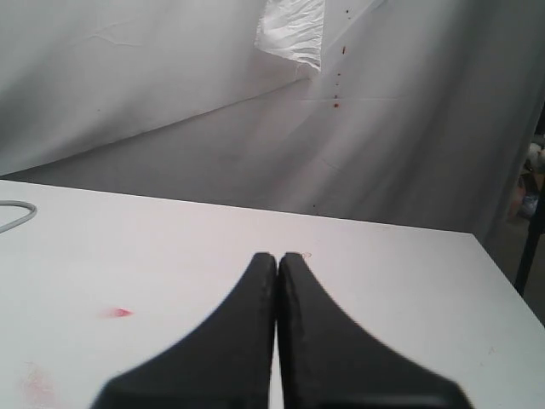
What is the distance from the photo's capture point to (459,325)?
0.473m

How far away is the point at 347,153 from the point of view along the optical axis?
3.013 ft

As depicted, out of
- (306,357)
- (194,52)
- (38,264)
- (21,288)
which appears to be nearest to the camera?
(306,357)

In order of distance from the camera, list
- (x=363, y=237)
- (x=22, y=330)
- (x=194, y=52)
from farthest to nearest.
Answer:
(x=194, y=52) > (x=363, y=237) > (x=22, y=330)

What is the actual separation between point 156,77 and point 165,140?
13.5cm

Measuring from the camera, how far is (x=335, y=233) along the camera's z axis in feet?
2.123

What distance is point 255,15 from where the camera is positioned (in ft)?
2.682

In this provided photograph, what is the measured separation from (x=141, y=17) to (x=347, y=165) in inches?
20.36

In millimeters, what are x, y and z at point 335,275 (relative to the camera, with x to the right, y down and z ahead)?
(81, 114, 539)

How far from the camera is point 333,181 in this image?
948mm

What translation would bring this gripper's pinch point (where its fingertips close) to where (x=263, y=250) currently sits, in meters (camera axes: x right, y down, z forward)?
(-0.013, 0.054, 0.456)

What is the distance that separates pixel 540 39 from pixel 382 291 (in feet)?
2.102

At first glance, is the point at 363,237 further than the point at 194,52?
No

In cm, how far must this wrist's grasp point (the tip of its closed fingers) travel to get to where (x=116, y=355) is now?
32.3

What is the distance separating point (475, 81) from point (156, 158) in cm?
69.1

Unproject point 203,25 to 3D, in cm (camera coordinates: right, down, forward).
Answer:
(-13.3, -31.6, 82.6)

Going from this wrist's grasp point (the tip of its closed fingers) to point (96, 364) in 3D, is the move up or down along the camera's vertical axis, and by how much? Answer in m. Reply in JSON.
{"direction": "down", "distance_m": 0.123}

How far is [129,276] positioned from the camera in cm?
49.4

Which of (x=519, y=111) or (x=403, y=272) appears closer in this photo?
(x=403, y=272)

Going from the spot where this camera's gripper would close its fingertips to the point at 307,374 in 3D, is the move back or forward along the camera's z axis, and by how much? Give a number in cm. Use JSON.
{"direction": "back", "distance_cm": 6.1}

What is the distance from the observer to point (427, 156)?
3.035ft

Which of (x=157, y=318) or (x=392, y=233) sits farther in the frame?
(x=392, y=233)

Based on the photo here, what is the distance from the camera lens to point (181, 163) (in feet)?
3.102

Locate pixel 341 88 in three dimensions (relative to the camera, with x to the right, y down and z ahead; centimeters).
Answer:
(14.5, -20.3, 86.7)

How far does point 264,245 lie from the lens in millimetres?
589

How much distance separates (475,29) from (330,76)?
0.939 feet

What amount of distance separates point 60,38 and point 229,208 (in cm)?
49.4
